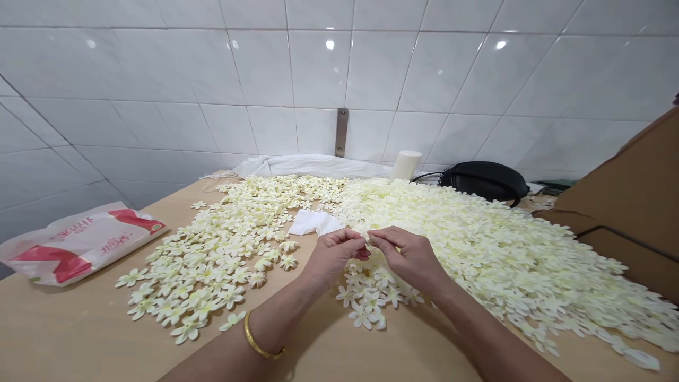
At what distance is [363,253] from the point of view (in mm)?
255

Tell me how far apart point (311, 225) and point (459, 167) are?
20.00 inches

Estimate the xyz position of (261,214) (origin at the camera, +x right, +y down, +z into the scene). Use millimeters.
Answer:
(-157, 65, 363)

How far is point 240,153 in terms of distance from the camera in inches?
24.58

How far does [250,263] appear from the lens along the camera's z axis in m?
0.296

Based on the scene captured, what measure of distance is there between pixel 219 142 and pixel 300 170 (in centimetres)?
33.3

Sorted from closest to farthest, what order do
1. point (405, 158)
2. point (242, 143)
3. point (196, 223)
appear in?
point (196, 223)
point (405, 158)
point (242, 143)

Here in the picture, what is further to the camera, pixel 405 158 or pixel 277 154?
pixel 277 154

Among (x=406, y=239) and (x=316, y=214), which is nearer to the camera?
(x=406, y=239)

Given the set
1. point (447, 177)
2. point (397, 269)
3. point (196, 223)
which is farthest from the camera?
point (447, 177)

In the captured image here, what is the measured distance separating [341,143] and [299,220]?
36.1 cm

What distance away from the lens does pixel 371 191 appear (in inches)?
18.65

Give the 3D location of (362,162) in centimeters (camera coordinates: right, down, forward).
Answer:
(10.0, -13.5, 58.0)

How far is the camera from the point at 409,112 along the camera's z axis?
482mm

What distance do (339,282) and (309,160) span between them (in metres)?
0.454

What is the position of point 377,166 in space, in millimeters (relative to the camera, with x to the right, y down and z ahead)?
(152, -119, 585)

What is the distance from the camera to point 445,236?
32.5 centimetres

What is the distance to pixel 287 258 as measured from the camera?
293mm

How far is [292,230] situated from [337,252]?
7.26 inches

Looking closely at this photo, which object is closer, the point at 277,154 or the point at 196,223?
the point at 196,223

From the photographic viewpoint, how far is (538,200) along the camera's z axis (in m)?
0.565

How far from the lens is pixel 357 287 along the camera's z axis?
24.9cm

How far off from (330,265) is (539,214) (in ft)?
1.970
